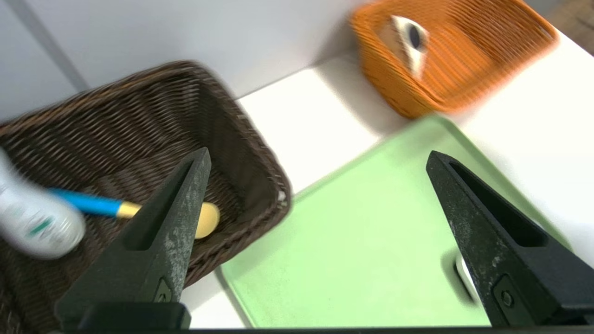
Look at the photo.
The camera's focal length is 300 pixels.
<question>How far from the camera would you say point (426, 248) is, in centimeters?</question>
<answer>~36.6 cm</answer>
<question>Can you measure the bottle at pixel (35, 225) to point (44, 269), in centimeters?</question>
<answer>~6.9 cm</answer>
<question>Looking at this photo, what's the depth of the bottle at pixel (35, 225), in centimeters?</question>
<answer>~25.7 cm</answer>
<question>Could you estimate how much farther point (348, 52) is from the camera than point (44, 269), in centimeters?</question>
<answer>~20.7 cm</answer>
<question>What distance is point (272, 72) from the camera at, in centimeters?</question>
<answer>~42.7 cm</answer>
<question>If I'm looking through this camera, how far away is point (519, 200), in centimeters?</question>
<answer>~40.9 cm</answer>
